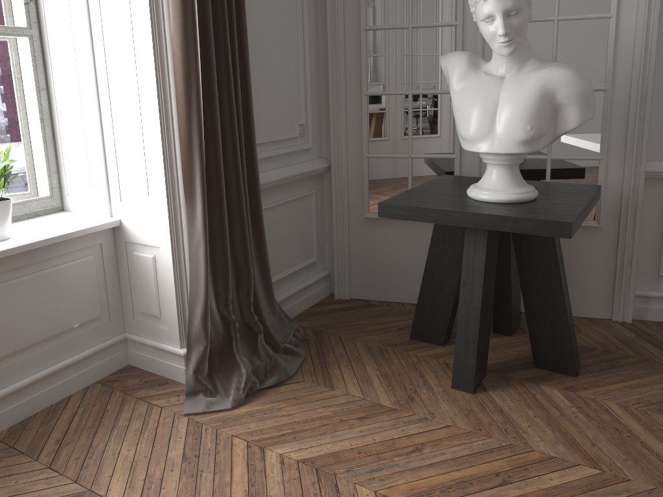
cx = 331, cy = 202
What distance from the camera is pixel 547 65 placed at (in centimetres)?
227

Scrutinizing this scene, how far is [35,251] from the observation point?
2210 millimetres

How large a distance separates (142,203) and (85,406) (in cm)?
84

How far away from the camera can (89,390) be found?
2.41m

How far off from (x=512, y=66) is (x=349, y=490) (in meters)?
1.67

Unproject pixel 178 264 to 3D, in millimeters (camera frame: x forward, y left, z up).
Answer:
(2360, 632, -257)

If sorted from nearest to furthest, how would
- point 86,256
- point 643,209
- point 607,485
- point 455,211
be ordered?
point 607,485
point 455,211
point 86,256
point 643,209

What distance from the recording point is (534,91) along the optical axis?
221 centimetres

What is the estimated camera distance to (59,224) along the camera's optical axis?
2388 mm

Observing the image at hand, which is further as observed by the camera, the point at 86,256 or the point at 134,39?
the point at 86,256

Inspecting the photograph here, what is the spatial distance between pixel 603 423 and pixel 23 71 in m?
2.78

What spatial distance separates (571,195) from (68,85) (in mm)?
2184

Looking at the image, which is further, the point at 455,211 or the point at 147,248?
the point at 147,248

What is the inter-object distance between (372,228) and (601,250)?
1.18m

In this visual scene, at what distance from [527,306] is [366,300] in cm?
106

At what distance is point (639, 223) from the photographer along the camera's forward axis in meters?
2.79

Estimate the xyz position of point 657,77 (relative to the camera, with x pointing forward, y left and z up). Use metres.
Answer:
(2.71, -1.54, 0.59)

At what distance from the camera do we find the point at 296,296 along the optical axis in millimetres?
3108

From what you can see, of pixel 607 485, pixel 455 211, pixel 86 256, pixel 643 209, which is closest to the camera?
pixel 607 485

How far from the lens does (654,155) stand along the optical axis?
278cm

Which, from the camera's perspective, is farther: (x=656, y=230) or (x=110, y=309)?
(x=656, y=230)

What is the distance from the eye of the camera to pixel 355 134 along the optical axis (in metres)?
3.11

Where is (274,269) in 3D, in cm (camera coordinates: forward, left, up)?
(295, 29, -35)
